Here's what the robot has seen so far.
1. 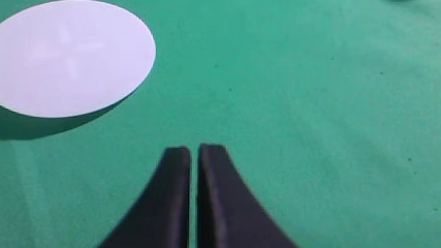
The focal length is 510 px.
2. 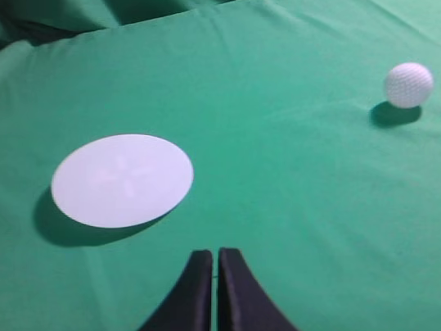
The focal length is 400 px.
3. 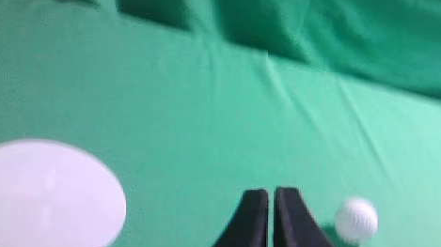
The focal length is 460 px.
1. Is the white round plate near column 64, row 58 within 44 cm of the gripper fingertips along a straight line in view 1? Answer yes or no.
yes
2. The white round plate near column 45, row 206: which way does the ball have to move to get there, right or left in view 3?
left
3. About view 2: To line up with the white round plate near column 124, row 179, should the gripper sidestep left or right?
left
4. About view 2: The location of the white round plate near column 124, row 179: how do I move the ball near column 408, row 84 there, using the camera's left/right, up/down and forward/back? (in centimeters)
left 24.8 cm / down 8.3 cm / back 0.5 cm
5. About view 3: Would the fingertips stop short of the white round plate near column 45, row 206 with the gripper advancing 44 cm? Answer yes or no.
no
